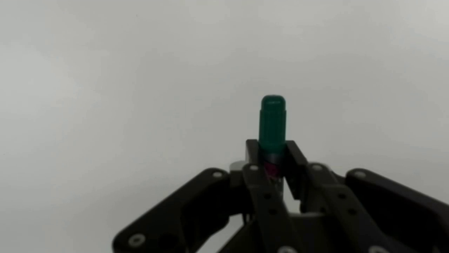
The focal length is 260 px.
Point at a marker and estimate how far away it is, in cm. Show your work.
Location: (273, 112)
Endpoints: (259, 144), (285, 145)
Apparent size = √((285 − 259)² + (145 − 144)²) = 26 px
Real size ≈ 1.6 cm
Distance from the camera = focal length × real size / apparent size = 260 × 1.6 / 26 = 16.0 cm
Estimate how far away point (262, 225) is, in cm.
8.1
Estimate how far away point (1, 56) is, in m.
0.320
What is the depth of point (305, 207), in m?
0.128
